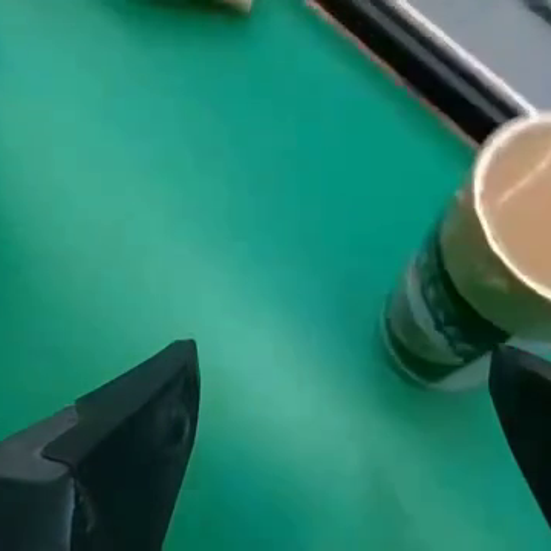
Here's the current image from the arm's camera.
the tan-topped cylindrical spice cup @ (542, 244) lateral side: Right.
